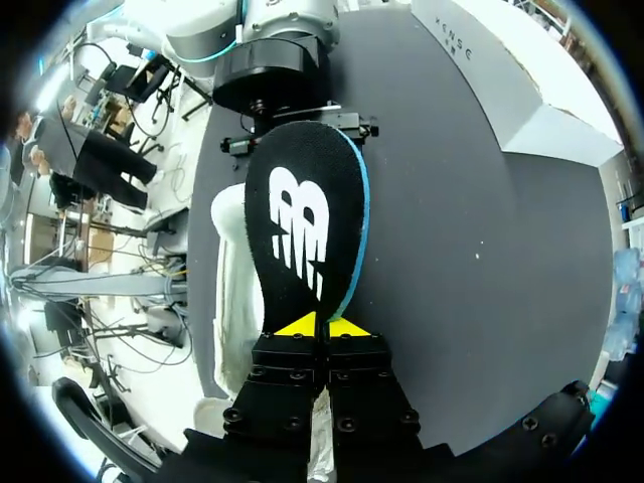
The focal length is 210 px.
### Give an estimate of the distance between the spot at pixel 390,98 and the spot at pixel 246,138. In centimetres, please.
I get 17.3 centimetres.

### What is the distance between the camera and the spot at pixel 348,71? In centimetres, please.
Estimated at 22.8 centimetres.

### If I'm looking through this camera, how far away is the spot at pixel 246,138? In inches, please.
It's 6.9 inches away.

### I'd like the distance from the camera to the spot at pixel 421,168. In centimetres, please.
It's roughly 18.9 centimetres from the lens.

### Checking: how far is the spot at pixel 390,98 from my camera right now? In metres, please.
Depth: 0.207 metres.

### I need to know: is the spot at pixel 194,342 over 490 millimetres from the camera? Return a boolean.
False

